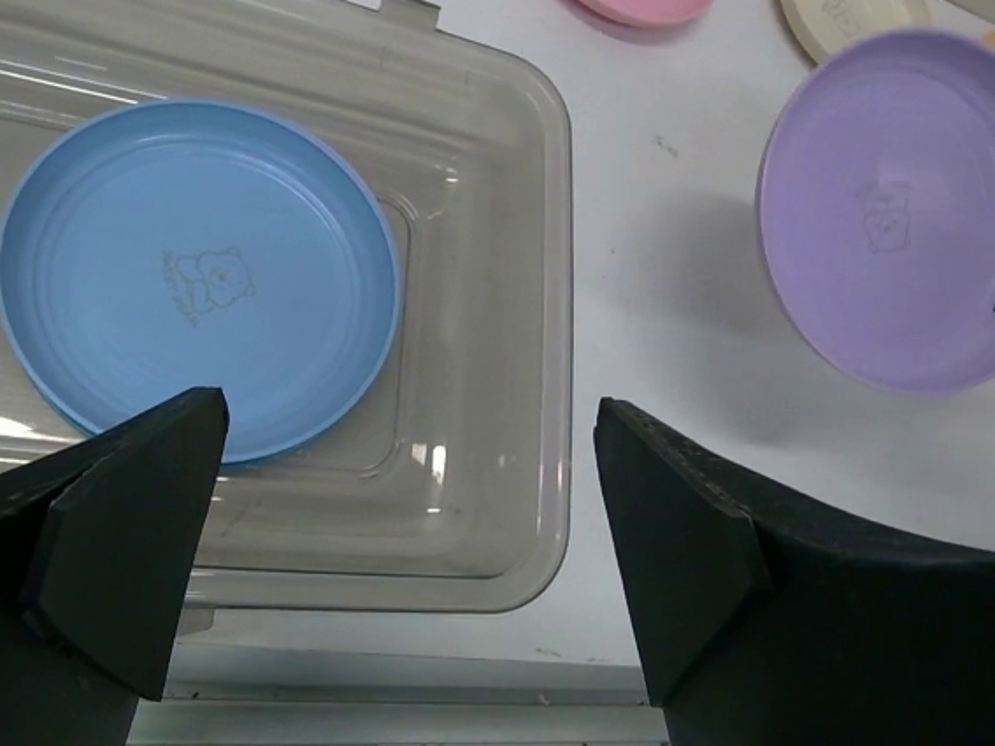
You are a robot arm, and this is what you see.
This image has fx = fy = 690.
**Distance-wise, which is closer to the fingertips: the blue plate at (x=190, y=244) or the purple plate at (x=876, y=192)?**
blue plate

